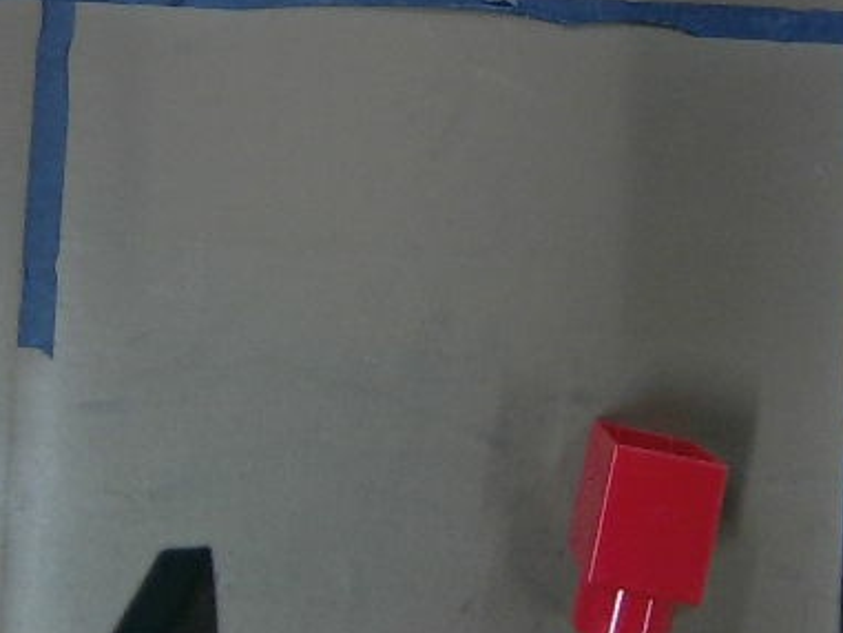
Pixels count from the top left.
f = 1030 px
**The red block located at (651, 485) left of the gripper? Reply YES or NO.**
NO

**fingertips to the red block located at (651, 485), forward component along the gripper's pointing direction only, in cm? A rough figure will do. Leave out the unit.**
10

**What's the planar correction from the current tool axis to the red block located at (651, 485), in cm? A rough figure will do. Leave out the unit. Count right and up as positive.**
[4, -3]

